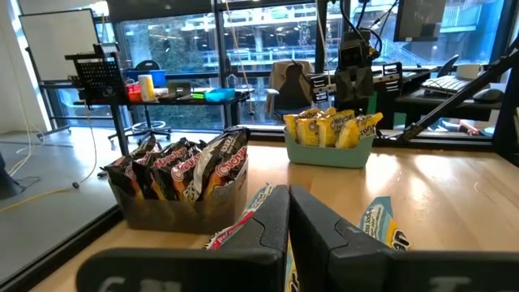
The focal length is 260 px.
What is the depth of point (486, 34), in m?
3.032
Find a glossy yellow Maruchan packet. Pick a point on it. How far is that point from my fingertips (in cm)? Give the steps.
Where the fingertips would meet: at (286, 194), depth ~ 11.0 cm
Glossy yellow Maruchan packet: at (358, 130), depth ~ 55.6 cm
Ahead = object depth - fingertip depth = 55.6 - 11.0 = 44.6 cm
Right of the fingertips ~ 19.4 cm
Down from the fingertips ~ -5.8 cm
Straight-line distance = sqrt(ahead**2 + right**2 + down**2) = sqrt(44.6**2 + 19.4**2 + (-5.8)**2) = 49.0 cm
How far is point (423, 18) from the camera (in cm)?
109.7
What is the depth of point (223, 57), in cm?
346.9
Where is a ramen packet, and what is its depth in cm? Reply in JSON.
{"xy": [122, 174], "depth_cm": 38.7}
